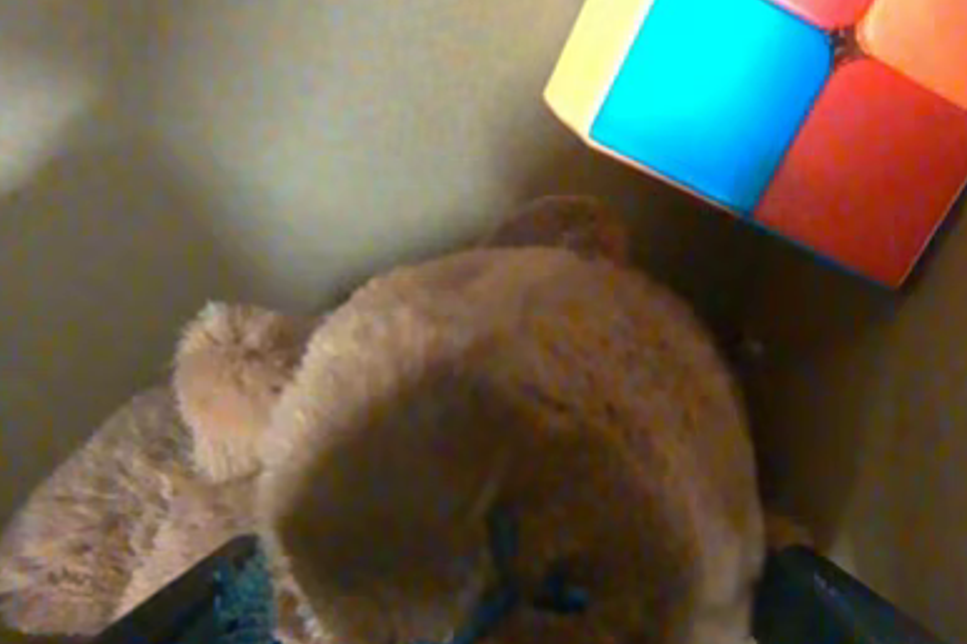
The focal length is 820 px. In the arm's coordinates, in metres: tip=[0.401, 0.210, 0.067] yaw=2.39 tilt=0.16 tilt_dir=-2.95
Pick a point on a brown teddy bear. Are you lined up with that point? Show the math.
Brown teddy bear: at (484, 462)
Where the gripper would land: (524, 581)
Error right in the image ≈ -0.004 m
Error up in the image ≈ 0.021 m
Image right, in the arm's axes = (cos(yaw), sin(yaw)) = (cos(2.39), sin(2.39)) = (-0.731, 0.683)
Image up, in the arm's axes = (-sin(yaw), cos(yaw)) = (-0.683, -0.731)
Move = error right × image right + error up × image up = -0.004 × (-0.731, 0.683) + 0.021 × (-0.683, -0.731) = (-0.011, -0.018) m
Target = tip + move = (0.401, 0.210) + (-0.011, -0.018) = (0.390, 0.192) m
Distance to move = √((-0.011)² + (-0.018)²) = 0.021 m
Lined up (within 0.02 m)? 0.021 ≥ 0.02, so no
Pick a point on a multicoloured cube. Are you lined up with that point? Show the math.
Multicoloured cube: at (835, 48)
Where the gripper would land: (524, 581)
Error right in the image ≈ 0.040 m
Error up in the image ≈ 0.060 m
Image right, in the arm's axes = (cos(yaw), sin(yaw)) = (cos(2.39), sin(2.39)) = (-0.731, 0.683)
Image up, in the arm's axes = (-sin(yaw), cos(yaw)) = (-0.683, -0.731)
Move = error right × image right + error up × image up = 0.040 × (-0.731, 0.683) + 0.060 × (-0.683, -0.731) = (-0.070, -0.017) m
Target = tip + move = (0.401, 0.210) + (-0.070, -0.017) = (0.331, 0.193) m
Distance to move = √((-0.070)² + (-0.017)²) = 0.072 m
Lined up (within 0.02 m)? 0.072 ≥ 0.02, so no
